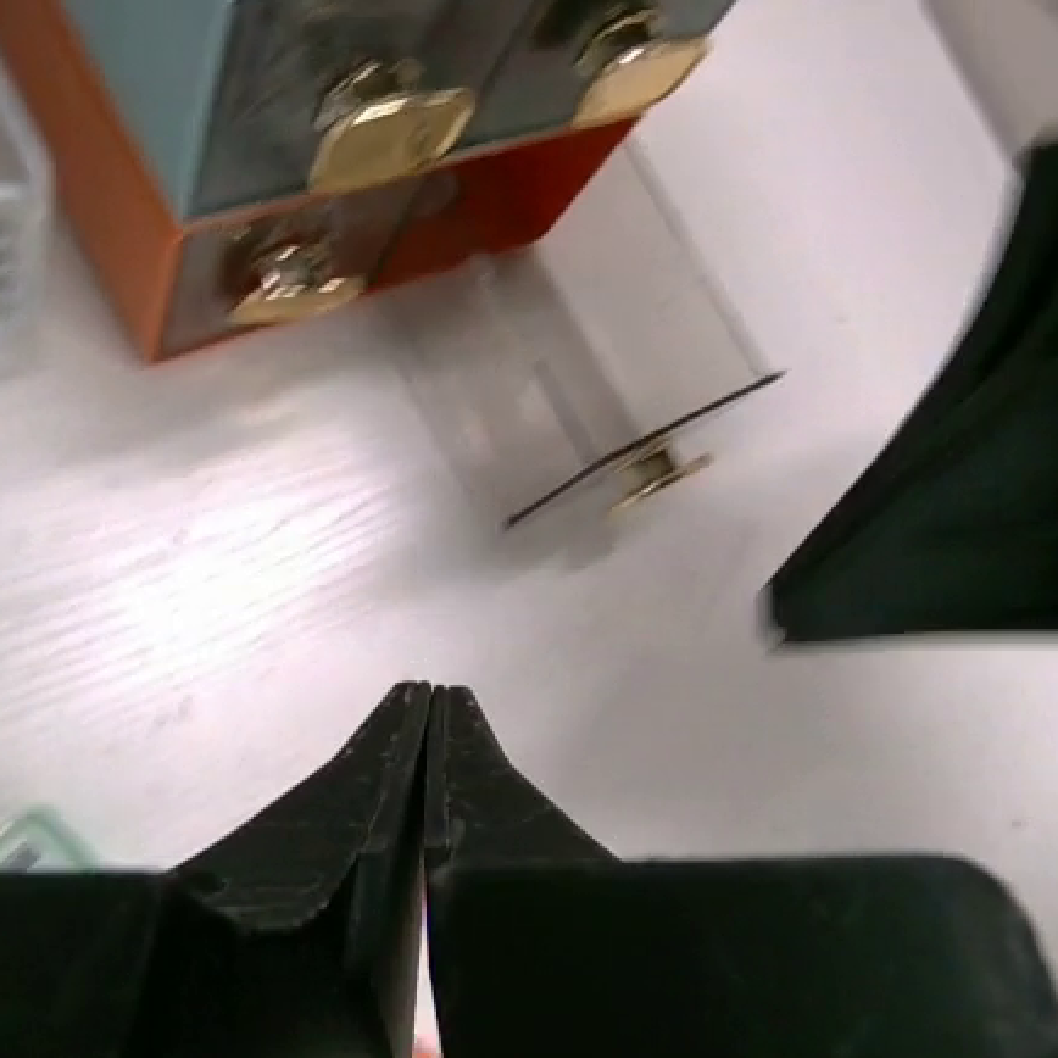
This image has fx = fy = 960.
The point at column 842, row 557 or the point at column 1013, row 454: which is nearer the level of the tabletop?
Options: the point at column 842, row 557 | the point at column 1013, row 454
the point at column 842, row 557
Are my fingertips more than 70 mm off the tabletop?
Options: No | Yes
Yes
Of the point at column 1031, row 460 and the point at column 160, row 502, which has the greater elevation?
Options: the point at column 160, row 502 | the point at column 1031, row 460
the point at column 1031, row 460
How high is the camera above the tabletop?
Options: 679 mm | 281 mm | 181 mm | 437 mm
281 mm
